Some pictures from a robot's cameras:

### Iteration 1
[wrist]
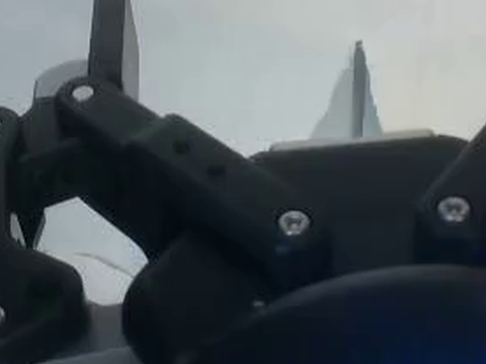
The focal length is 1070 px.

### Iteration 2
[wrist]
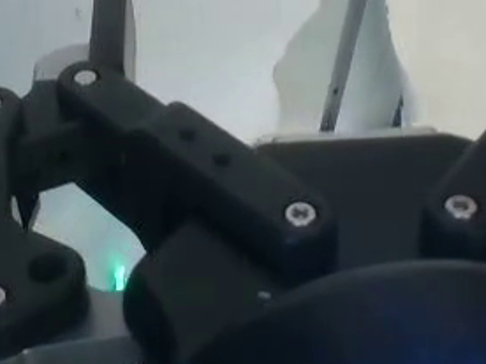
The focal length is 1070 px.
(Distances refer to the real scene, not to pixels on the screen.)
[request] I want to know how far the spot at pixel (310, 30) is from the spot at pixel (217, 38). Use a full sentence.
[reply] The distance separating the spot at pixel (310, 30) and the spot at pixel (217, 38) is roughly 48 mm.
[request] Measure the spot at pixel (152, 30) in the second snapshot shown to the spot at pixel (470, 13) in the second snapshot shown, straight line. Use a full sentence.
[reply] Measured point to point, the spot at pixel (152, 30) in the second snapshot shown and the spot at pixel (470, 13) in the second snapshot shown are 161 mm apart.
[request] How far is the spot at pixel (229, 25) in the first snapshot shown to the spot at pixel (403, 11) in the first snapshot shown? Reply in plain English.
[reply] Straight-line distance, the spot at pixel (229, 25) in the first snapshot shown to the spot at pixel (403, 11) in the first snapshot shown: 111 mm.

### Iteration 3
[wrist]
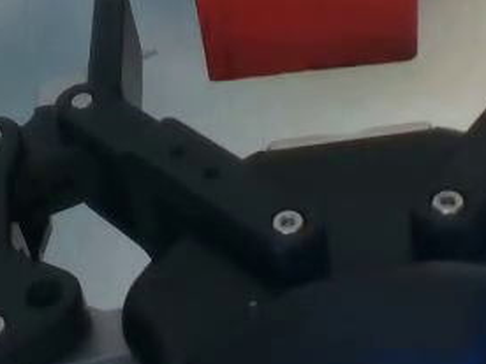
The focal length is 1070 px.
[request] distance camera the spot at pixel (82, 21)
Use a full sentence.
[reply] The spot at pixel (82, 21) is at a depth of 301 mm.
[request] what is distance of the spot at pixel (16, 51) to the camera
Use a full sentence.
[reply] The estimated depth of the spot at pixel (16, 51) from the camera is 309 mm.
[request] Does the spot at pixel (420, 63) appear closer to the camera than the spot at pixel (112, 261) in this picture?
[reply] Yep
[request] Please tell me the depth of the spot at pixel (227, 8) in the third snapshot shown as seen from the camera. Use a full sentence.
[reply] The spot at pixel (227, 8) in the third snapshot shown is at a depth of 236 mm.
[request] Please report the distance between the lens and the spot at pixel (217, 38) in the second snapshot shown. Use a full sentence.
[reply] The camera sees the spot at pixel (217, 38) in the second snapshot shown at a depth of 548 mm.

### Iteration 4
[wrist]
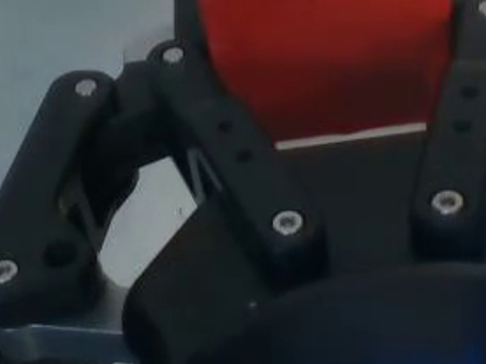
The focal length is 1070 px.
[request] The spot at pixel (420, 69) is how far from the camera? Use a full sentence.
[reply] The estimated depth of the spot at pixel (420, 69) from the camera is 182 mm.
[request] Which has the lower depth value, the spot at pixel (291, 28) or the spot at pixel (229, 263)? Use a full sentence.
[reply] Between the spot at pixel (291, 28) and the spot at pixel (229, 263), the one that comes first in depth is the spot at pixel (229, 263).
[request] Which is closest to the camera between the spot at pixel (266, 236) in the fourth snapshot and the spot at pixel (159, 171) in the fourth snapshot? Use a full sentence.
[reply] Between the spot at pixel (266, 236) in the fourth snapshot and the spot at pixel (159, 171) in the fourth snapshot, the lens is nearest to the spot at pixel (266, 236) in the fourth snapshot.
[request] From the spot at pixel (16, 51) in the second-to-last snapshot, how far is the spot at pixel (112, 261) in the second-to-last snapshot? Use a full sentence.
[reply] distance from the spot at pixel (16, 51) in the second-to-last snapshot to the spot at pixel (112, 261) in the second-to-last snapshot is roughly 102 mm
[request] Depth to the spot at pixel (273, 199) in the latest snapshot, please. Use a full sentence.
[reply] The spot at pixel (273, 199) in the latest snapshot has a depth from the camera of 142 mm.
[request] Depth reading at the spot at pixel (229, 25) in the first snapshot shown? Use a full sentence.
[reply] Measured from the camera, the spot at pixel (229, 25) in the first snapshot shown is 690 mm away.
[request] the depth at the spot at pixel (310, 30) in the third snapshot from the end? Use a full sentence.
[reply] The z-distance from the camera to the spot at pixel (310, 30) in the third snapshot from the end is 547 mm.
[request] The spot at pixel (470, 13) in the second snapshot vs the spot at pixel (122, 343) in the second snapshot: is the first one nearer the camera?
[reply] Nope
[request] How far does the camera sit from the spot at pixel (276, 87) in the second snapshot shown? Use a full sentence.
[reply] Measured from the camera, the spot at pixel (276, 87) in the second snapshot shown is 575 mm away.
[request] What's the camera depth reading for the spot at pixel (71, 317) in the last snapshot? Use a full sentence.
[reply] Measured from the camera, the spot at pixel (71, 317) in the last snapshot is 156 mm away.
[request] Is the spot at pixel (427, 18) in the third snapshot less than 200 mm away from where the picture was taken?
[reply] Nope
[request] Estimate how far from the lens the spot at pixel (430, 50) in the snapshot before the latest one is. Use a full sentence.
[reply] The spot at pixel (430, 50) in the snapshot before the latest one appears at a camera distance of 314 mm.
